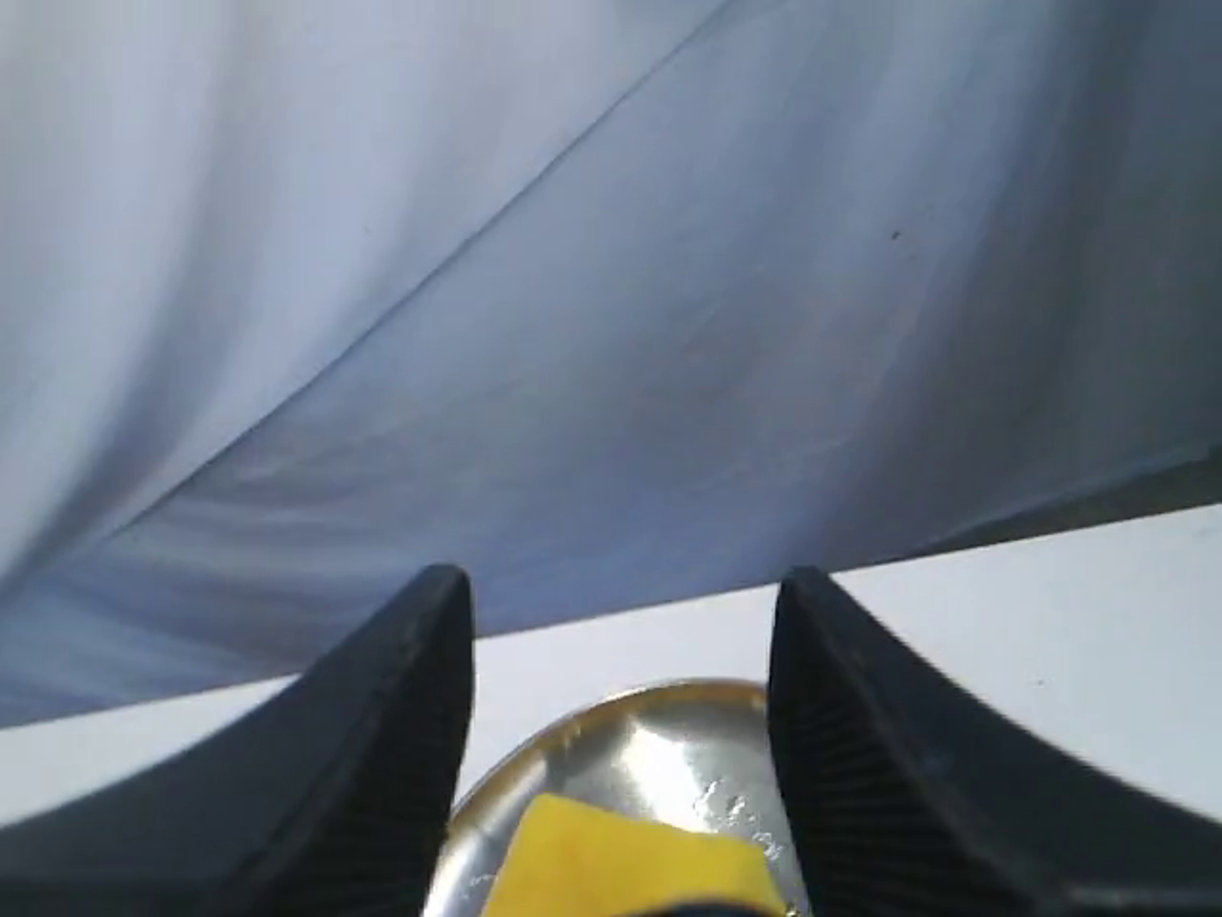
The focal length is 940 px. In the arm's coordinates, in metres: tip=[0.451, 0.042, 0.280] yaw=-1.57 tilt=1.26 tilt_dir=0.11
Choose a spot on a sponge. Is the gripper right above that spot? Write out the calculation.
Sponge: at (631, 856)
Going straight down, the gripper lands: below the picture
Error right in the picture ≈ -0.070 m
Error up in the picture ≈ 0.104 m
Picture right, in the arm's axes = (cos(yaw), sin(yaw)) = (cos(-1.57), sin(-1.57)) = (0.001, -1.000)
Picture up, in the arm's axes = (-sin(yaw), cos(yaw)) = (1.000, 0.001)
Move = error right · picture right + error up · picture up = -0.070 · (0.001, -1.000) + 0.104 · (1.000, 0.001) = (0.104, 0.070) m
Target = tip + move = (0.451, 0.042) + (0.104, 0.070) = (0.555, 0.112) m
Length of the move = √(0.104² + 0.070²) = 0.125 m
Lined up (within 0.02 m)? 0.125 ≥ 0.02, so no
